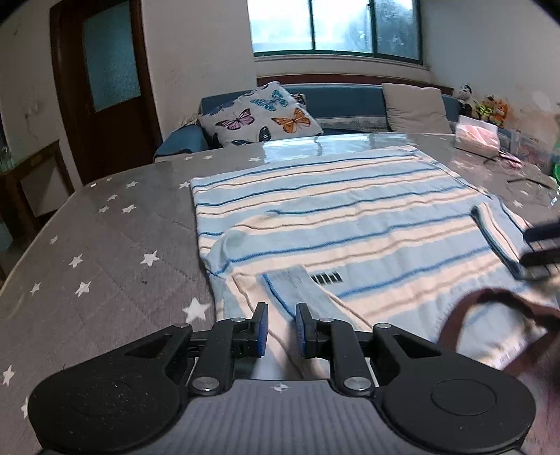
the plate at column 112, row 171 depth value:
Not in the image
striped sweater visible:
Yes
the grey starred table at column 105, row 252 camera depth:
26.5 centimetres
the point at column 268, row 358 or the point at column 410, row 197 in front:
The point at column 268, row 358
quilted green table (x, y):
Not in this picture
